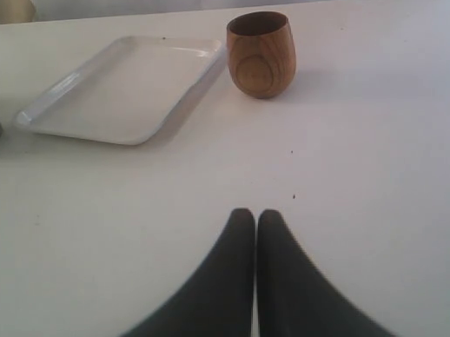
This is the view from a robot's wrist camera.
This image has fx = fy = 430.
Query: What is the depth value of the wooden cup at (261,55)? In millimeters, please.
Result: approximately 443 mm
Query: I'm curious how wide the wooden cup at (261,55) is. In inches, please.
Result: approximately 2.9 in
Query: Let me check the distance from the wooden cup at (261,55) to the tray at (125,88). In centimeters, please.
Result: approximately 20.0 cm
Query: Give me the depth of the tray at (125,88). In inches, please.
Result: approximately 21.5 in
